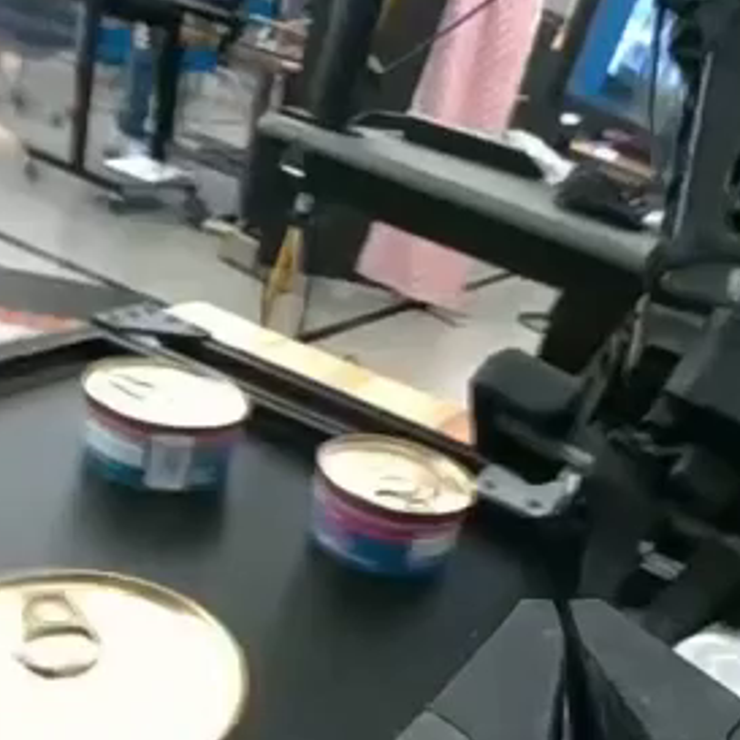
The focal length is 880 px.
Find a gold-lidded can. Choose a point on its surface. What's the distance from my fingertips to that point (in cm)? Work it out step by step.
Where the fingertips would meet: at (566, 635), depth ~ 11.0 cm
Gold-lidded can: at (397, 491), depth ~ 46.0 cm
Forward = object depth - fingertip depth = 46.0 - 11.0 = 35.0 cm
Right of the fingertips ~ -5.6 cm
Down from the fingertips ~ -1.4 cm
Straight-line distance = sqrt(forward**2 + right**2 + down**2) = sqrt(35.0**2 + (-5.6)**2 + (-1.4)**2) = 35.5 cm
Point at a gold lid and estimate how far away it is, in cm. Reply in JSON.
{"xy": [58, 689], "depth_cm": 22.1}
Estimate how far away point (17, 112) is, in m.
4.72
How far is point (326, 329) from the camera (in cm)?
352.3
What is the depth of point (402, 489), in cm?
46.4
